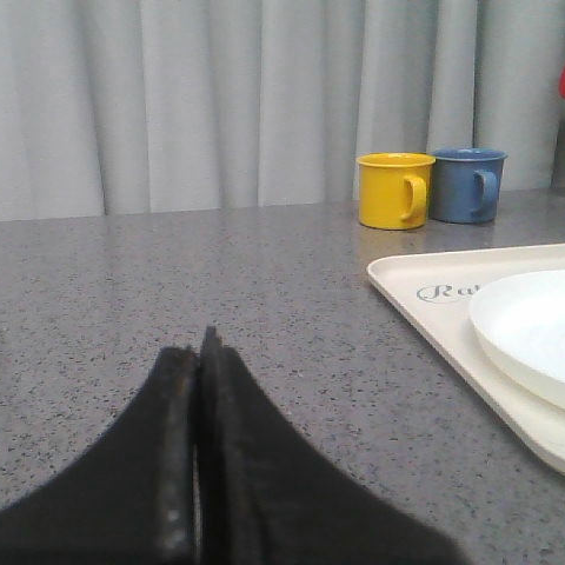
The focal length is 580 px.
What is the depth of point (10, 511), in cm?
6.2
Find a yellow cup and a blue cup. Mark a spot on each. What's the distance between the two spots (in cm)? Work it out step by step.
Yellow cup: pixel (394, 179), depth ≈ 57.1 cm
Blue cup: pixel (465, 179), depth ≈ 58.4 cm
Gap across the image ≈ 7.5 cm
Depth gap = 58.4 − 57.1 = 1.3 cm
Total distance = √(gap across the image² + depth gap²) = √(7.5² + 1.3²) = 7.6 cm
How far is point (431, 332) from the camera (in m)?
0.338
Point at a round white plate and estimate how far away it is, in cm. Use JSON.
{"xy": [523, 314], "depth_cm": 36.6}
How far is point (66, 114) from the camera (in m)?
0.669
